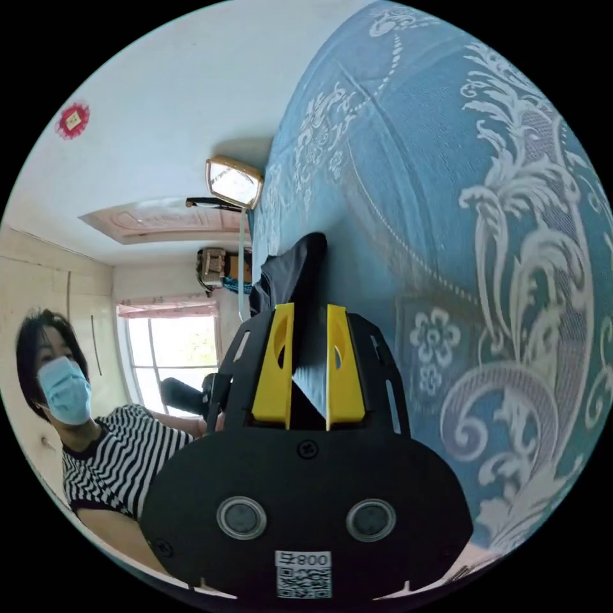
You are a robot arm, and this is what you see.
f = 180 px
[request] What's the length of the vector from the point at column 237, row 198 to the point at column 408, row 189?
[A] 1.299 m [B] 0.475 m [C] 0.786 m
[reply] A
[request] From where this photo was taken, how far away is the point at column 229, row 266?
[A] 0.635 m [B] 1.260 m [C] 2.503 m [D] 0.320 m
[reply] C
[request] Which of the point at column 359, row 275 and the point at column 287, row 453 is at the front, depth-wise?
[A] the point at column 359, row 275 [B] the point at column 287, row 453
[reply] B
[request] Please report the distance between the lens and the point at column 433, row 413.
[A] 0.224 m [B] 0.108 m
[reply] B
[request] Which one is more distant from the lens: the point at column 325, row 172 or the point at column 408, row 189?
[A] the point at column 325, row 172 [B] the point at column 408, row 189
[reply] A
[request] What is the distance between the camera and the point at column 237, row 198?
[A] 2.270 m [B] 1.058 m [C] 4.871 m
[reply] B
